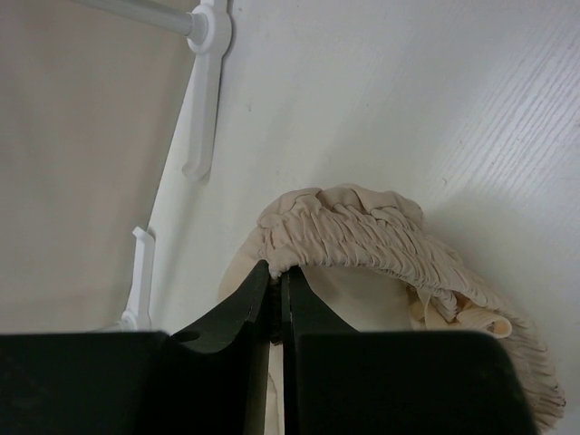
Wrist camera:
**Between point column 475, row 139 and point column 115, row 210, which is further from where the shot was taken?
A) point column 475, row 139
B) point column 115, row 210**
B

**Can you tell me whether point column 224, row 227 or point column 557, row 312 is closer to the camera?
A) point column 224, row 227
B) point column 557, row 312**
B

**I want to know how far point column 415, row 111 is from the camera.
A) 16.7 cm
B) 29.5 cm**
B

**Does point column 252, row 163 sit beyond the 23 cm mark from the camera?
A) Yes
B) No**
A

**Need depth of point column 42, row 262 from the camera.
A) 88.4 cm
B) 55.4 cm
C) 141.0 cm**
B

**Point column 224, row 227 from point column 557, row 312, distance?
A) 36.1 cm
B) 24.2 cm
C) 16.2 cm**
A

